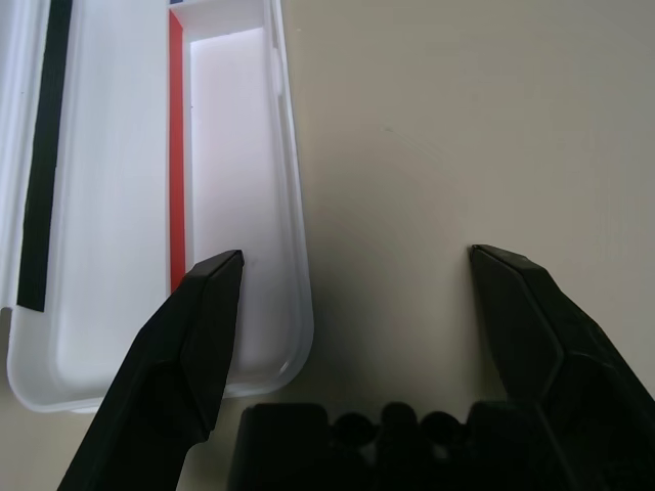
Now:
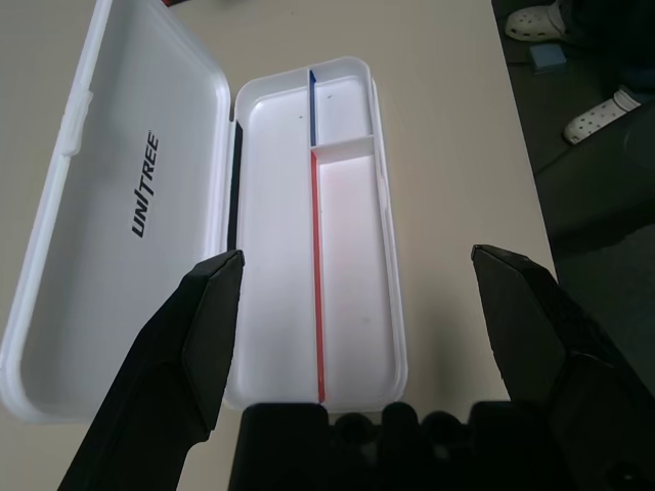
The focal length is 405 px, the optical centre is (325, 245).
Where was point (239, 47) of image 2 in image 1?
out of view
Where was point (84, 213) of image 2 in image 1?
out of view
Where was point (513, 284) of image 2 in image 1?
on the gripper
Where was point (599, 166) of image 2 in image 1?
out of view
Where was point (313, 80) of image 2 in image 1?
out of view
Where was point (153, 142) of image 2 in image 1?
out of view
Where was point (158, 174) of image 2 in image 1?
out of view
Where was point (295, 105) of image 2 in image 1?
out of view
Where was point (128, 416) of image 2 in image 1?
on the gripper
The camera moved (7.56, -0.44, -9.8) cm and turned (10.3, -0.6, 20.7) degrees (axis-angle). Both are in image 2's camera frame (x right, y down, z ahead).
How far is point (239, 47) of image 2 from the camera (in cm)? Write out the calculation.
In image 1: out of view, so can't triangulate
Depth ~ 29.0 cm
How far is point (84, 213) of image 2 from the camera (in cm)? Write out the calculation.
In image 1: out of view, so can't triangulate
Depth ~ 14.8 cm
